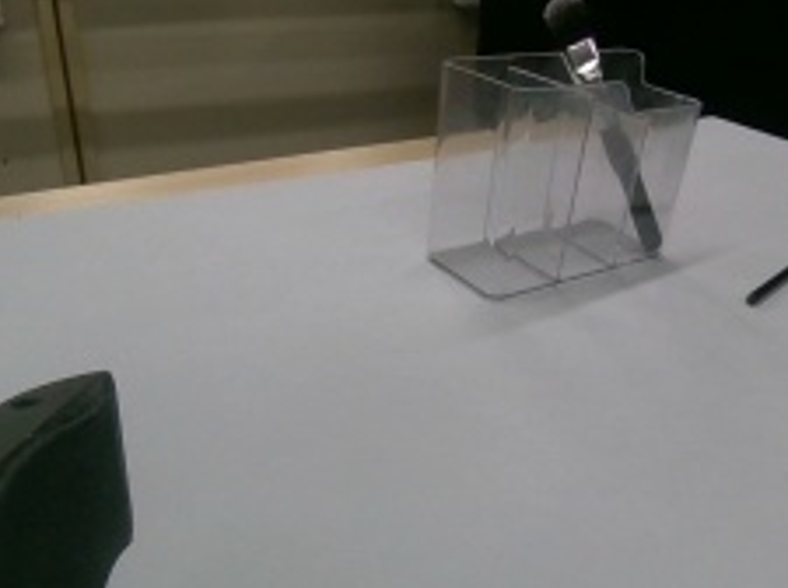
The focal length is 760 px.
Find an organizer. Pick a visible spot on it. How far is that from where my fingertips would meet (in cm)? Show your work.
Where the fingertips would meet: at (472, 400), depth: about 11.4 cm
Organizer: at (562, 152), depth: about 34.2 cm
Ahead = object depth - fingertip depth = 34.2 - 11.4 = 22.8 cm
Right of the fingertips: about 6.0 cm
Down from the fingertips: about -9.7 cm
Total distance = sqrt(ahead^2 + right^2 + down^2) = sqrt(22.8^2 + 6.0^2 + (-9.7)^2) = 25.5 cm
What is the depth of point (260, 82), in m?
1.55
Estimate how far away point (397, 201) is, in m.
0.47
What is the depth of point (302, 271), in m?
0.38
